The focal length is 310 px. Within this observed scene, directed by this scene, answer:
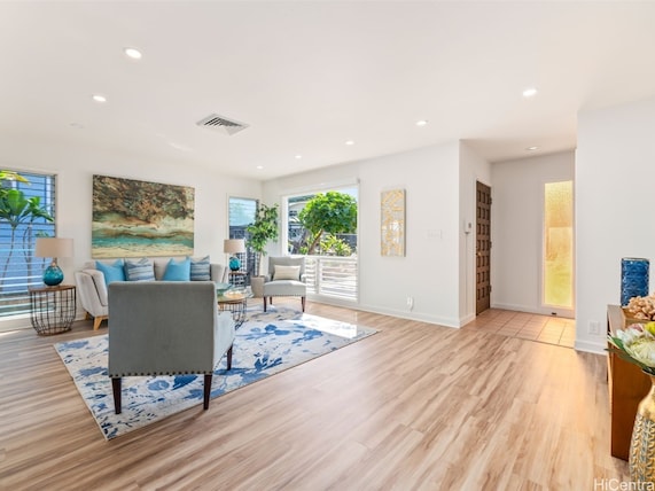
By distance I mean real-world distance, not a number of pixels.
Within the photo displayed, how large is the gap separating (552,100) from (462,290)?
2.43 metres

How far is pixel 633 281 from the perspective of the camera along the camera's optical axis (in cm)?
243

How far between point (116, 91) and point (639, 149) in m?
4.91

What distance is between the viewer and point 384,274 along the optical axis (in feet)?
16.3

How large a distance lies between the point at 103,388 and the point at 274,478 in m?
1.73

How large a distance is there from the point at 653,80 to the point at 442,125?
66.9 inches

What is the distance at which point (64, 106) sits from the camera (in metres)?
3.02

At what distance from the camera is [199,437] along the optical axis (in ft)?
6.05

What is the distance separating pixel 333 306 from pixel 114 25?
15.2 feet

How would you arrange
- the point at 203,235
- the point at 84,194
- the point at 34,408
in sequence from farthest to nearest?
the point at 203,235, the point at 84,194, the point at 34,408

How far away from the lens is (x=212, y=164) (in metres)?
5.43

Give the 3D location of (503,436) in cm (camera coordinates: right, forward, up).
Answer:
(106, 189, -115)

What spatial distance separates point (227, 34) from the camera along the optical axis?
78.7 inches

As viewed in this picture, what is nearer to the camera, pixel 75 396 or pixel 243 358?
pixel 75 396

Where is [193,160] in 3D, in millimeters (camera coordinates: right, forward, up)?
(-2248, 5120, 1424)

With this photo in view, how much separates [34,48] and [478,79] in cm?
331

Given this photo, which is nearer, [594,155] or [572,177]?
[594,155]

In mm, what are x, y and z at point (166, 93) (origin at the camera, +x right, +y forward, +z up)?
(-1465, 2785, 1381)

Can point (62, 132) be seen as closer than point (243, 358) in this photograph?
No

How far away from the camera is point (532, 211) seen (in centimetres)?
508

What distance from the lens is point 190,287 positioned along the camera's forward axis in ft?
6.72

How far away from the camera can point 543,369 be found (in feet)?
9.41

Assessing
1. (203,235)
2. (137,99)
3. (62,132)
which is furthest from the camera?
(203,235)
